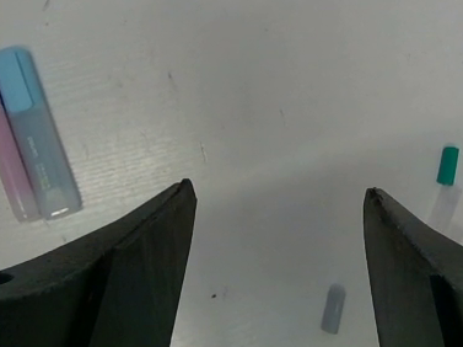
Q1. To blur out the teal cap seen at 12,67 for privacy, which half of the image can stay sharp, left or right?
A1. right

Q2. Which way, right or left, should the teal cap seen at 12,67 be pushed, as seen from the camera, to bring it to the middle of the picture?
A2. right

